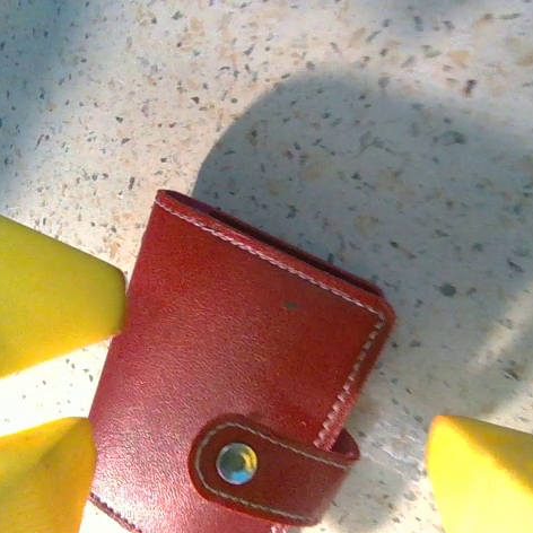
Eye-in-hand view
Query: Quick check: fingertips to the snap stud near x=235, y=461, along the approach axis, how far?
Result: 9 millimeters
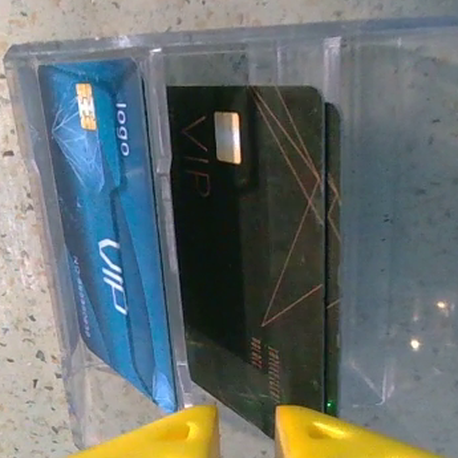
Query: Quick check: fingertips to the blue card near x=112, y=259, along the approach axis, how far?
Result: 50 millimeters
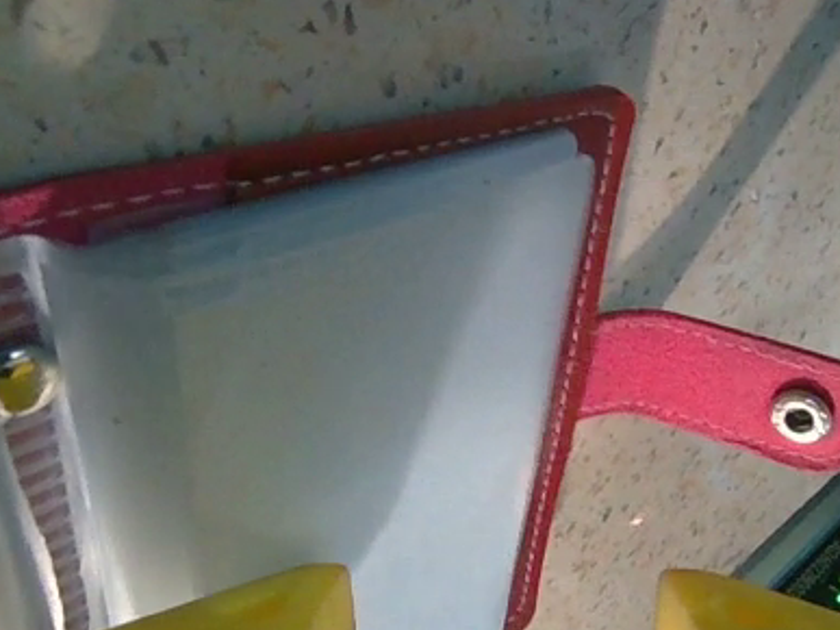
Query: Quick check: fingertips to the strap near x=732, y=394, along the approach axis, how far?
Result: 53 millimeters
